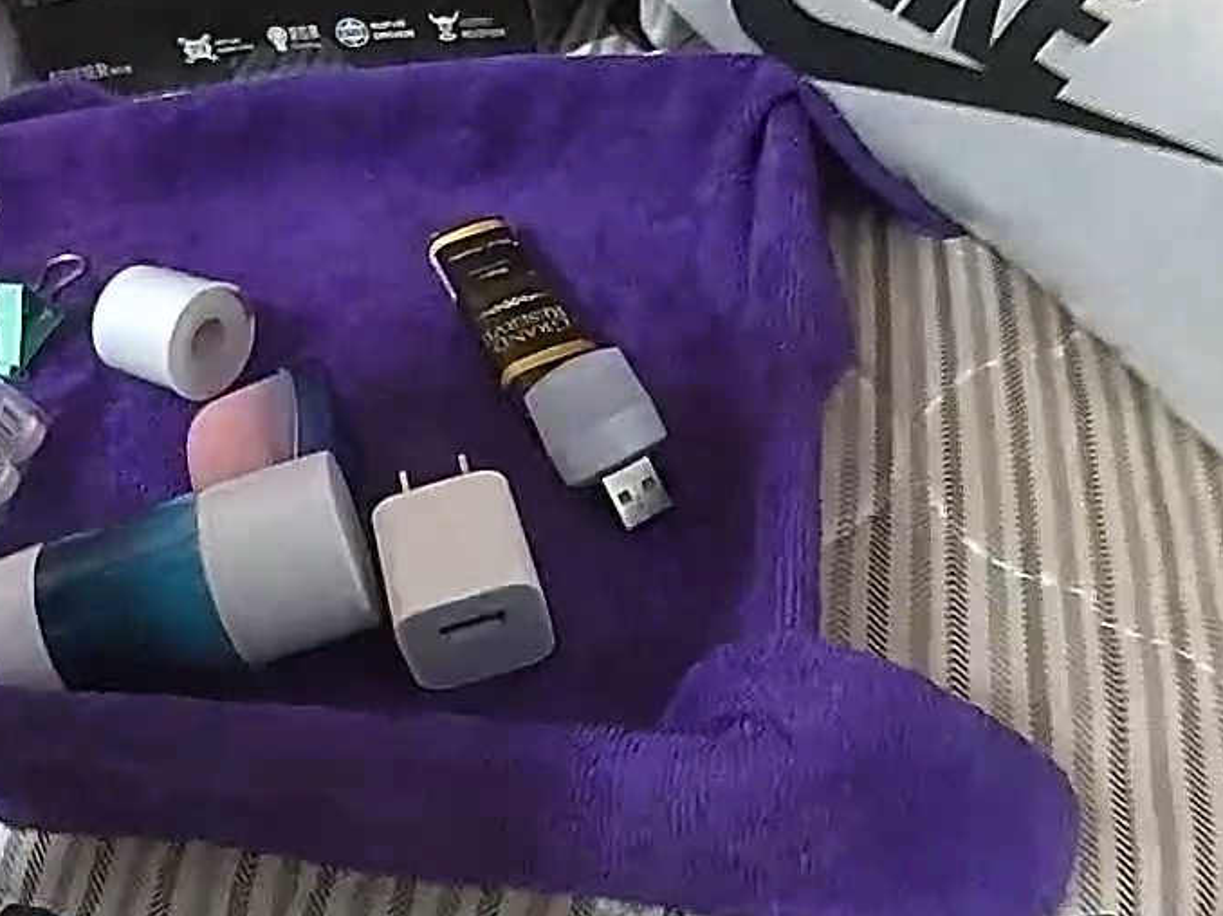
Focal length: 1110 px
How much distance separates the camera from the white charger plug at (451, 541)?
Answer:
0.199 meters
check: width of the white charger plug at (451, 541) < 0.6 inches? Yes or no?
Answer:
No
